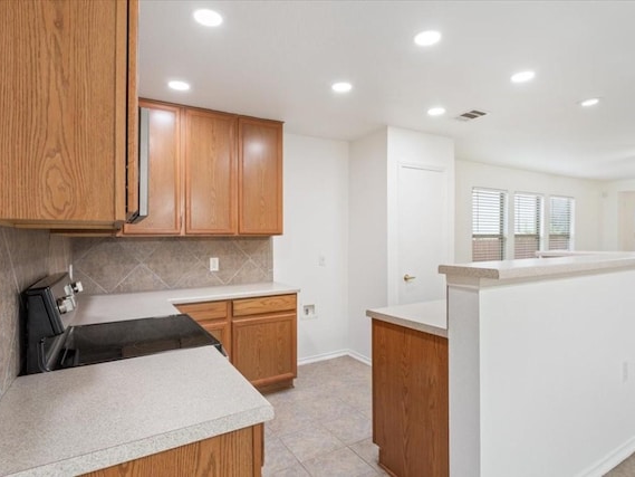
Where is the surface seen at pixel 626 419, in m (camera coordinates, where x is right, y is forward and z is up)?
(1.97, 2.29, -1.15)

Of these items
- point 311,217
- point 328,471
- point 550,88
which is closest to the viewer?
point 328,471

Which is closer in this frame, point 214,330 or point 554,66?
point 554,66

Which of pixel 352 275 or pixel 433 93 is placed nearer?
pixel 433 93

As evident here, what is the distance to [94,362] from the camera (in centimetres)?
139

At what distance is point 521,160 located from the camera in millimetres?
5237

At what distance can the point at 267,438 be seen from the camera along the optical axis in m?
2.48

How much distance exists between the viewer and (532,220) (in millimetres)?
6079

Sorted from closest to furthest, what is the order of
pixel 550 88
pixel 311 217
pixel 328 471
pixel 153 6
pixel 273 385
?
pixel 153 6 → pixel 328 471 → pixel 550 88 → pixel 273 385 → pixel 311 217

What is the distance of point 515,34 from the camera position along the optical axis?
199 cm

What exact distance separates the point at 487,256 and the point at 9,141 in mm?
5776

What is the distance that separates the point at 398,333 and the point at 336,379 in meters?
1.78

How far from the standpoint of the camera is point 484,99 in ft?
9.70

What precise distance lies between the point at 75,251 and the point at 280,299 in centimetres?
167

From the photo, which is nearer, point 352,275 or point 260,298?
point 260,298

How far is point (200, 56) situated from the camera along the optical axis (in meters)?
2.30

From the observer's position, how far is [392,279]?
12.1 feet

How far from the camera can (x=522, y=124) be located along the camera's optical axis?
360cm

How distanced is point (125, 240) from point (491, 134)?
378cm

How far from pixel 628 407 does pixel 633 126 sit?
2889 mm

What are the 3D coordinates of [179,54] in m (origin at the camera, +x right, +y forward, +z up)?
(-0.83, 2.26, 1.11)

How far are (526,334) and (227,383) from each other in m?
1.35

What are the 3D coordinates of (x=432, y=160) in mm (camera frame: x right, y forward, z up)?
(1246, 3955, 844)
